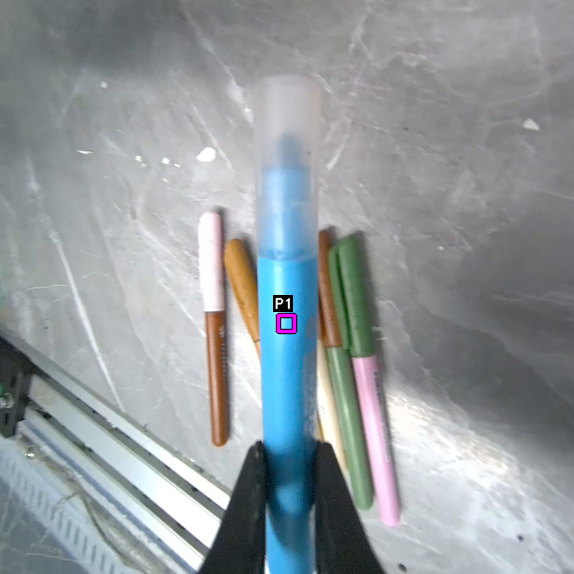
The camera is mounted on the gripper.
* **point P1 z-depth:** 3.0 in
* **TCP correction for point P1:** Right by 0.0 in; up by 1.7 in
